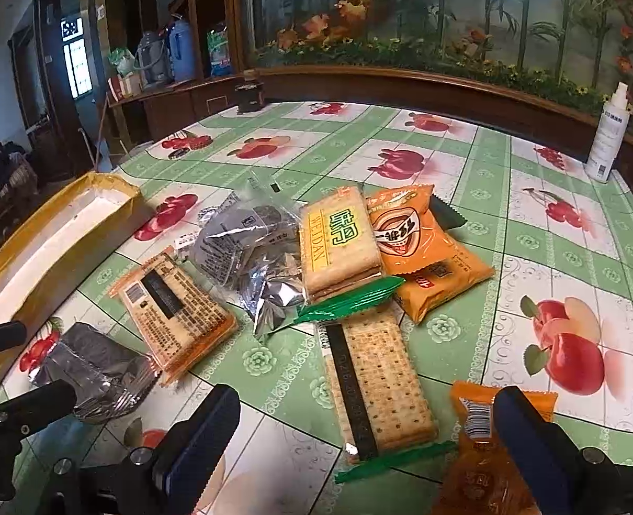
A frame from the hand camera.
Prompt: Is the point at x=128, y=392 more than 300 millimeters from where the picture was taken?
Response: No

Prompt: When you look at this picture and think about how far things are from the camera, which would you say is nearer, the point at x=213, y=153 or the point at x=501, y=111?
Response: The point at x=213, y=153

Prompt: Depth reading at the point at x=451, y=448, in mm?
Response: 132 millimeters

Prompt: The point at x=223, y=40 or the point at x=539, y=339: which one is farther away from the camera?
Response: The point at x=223, y=40

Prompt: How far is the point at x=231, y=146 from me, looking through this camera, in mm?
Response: 472 millimeters

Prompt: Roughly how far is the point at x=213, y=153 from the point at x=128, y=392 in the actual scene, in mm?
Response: 376 millimeters

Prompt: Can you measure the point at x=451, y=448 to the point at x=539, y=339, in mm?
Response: 102 millimeters

